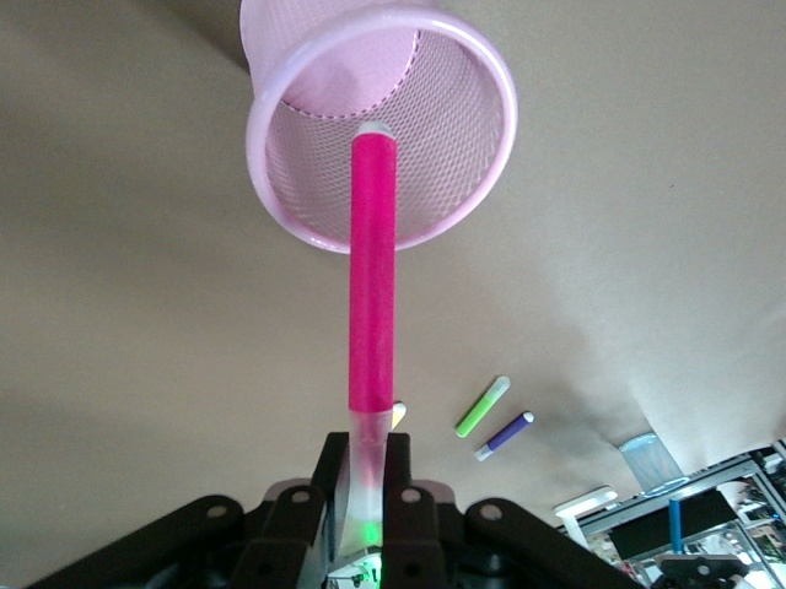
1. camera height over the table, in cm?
approx. 22.4 cm
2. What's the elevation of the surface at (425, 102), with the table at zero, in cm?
approx. 3.4 cm
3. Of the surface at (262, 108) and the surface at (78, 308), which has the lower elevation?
the surface at (78, 308)
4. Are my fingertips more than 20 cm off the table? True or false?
false
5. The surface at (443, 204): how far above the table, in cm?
approx. 8.8 cm
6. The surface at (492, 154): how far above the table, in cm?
approx. 9.2 cm
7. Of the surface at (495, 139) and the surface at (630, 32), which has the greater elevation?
the surface at (495, 139)
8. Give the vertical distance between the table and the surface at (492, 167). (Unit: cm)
approx. 9.5 cm
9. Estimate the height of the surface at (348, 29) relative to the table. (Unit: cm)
approx. 9.5 cm
